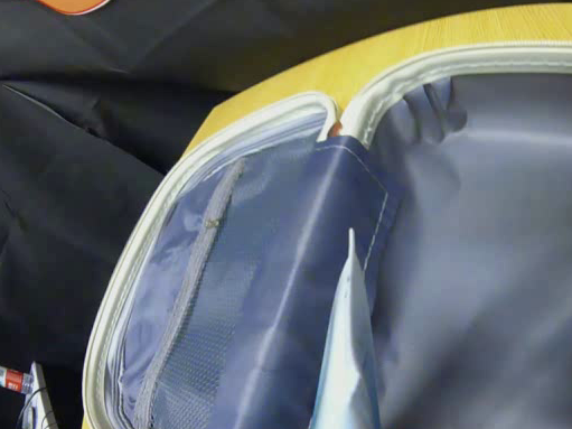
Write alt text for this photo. An open zip-up case with a mesh pocket lies on a wooden surface beside black fabric.
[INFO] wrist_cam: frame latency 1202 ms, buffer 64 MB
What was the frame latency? The frame latency was 1202 ms.
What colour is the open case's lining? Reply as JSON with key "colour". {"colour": "dark blue"}
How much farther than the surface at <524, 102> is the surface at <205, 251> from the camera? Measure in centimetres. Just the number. 7.9
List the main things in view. Open zip case, mesh pocket, pointed pale object, wooden surface, black fabric
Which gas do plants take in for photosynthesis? Carbon dioxide
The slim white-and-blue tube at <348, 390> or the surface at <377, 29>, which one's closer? slim white-and-blue tube at <348, 390>
